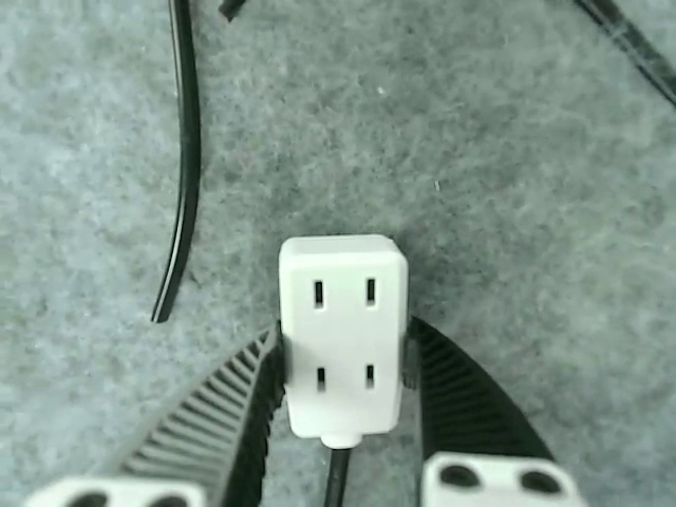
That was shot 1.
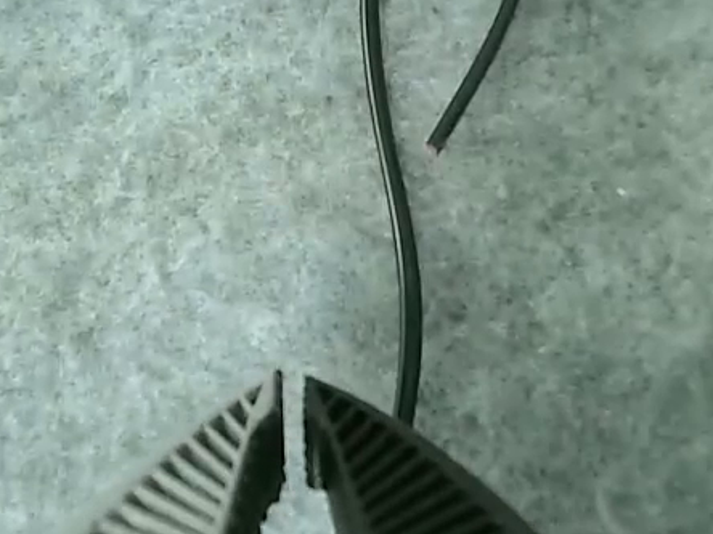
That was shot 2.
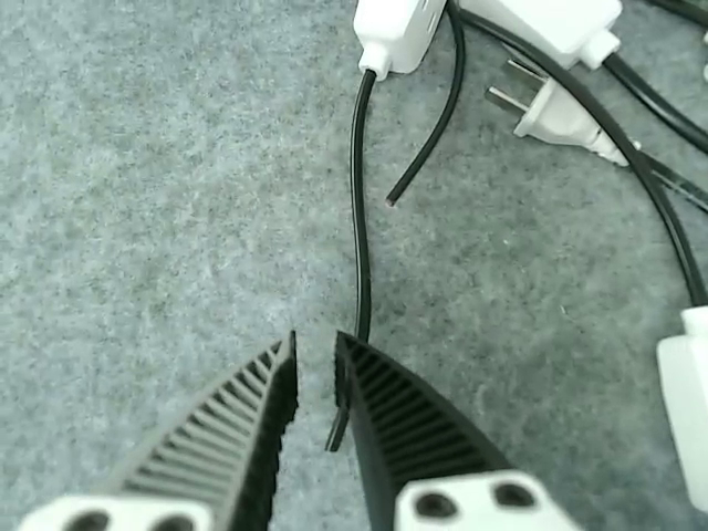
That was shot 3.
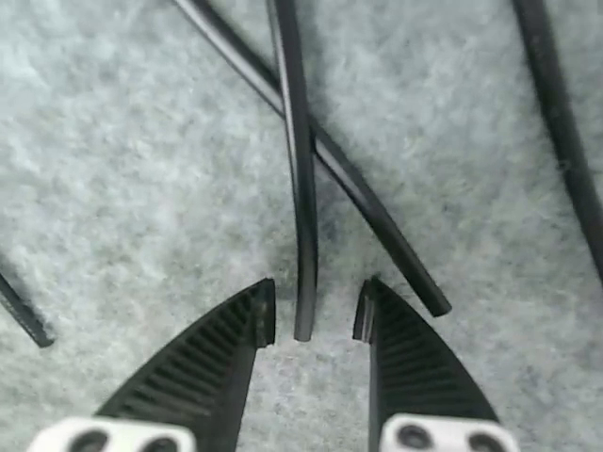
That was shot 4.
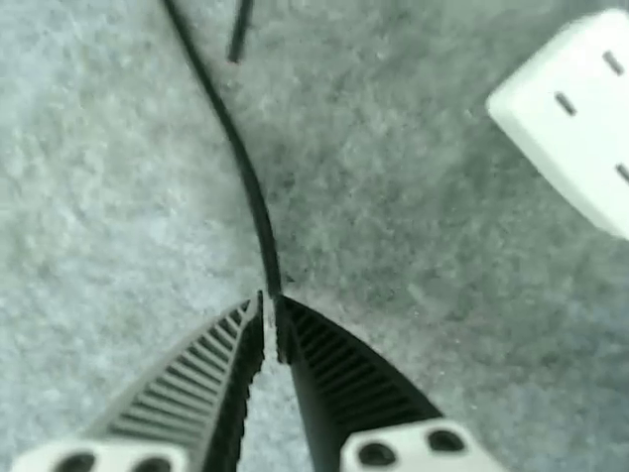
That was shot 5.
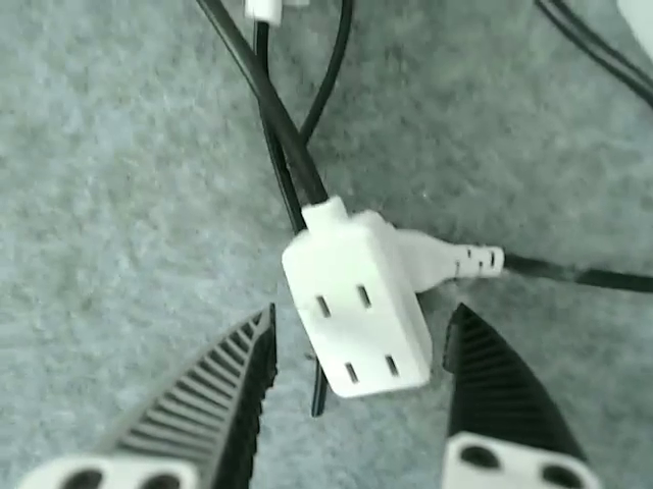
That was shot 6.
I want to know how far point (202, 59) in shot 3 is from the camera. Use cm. 18.6 cm
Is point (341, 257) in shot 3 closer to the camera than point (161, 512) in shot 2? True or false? false
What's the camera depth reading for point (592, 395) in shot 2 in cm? 13.9 cm
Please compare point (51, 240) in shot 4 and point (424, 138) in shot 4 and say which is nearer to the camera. point (424, 138) in shot 4
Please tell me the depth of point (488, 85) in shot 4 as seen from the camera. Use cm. 9.7 cm
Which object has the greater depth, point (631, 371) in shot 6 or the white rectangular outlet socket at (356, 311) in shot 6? point (631, 371) in shot 6
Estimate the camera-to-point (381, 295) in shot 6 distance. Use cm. 11.3 cm
